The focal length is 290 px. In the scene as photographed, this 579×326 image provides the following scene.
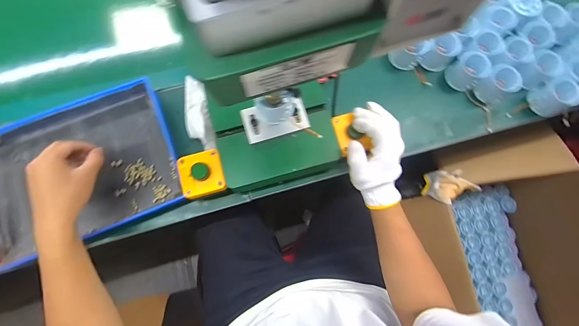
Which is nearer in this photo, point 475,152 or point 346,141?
point 346,141

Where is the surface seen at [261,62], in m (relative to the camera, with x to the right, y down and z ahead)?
(-0.018, -0.063, 0.180)

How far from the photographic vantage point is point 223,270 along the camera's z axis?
0.598 m

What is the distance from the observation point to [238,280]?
1.936 feet

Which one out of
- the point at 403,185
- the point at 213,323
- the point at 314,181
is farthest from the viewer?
the point at 403,185

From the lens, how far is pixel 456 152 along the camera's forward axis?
1423 mm

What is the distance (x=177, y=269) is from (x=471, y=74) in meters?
1.196

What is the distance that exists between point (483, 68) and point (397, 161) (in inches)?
9.74

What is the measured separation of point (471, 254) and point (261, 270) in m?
0.913

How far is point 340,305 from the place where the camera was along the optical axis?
1.578ft

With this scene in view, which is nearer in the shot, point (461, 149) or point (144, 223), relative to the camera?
point (144, 223)

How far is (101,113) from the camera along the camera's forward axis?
53.8 cm

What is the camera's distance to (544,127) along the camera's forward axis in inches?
36.68

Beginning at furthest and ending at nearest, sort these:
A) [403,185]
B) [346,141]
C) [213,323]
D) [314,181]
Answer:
[403,185]
[213,323]
[314,181]
[346,141]

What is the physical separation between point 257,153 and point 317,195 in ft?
1.282

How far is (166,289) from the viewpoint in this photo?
1.156 meters

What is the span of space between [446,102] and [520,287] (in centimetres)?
96.6

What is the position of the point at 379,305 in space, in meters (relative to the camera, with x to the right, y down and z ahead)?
(0.176, 0.278, 0.558)

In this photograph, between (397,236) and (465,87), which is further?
(465,87)

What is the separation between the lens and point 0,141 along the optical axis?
0.508m

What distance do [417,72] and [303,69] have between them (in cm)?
45.6

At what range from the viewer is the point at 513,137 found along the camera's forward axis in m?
1.092

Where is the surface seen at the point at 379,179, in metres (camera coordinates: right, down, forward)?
(0.141, 0.026, 0.450)
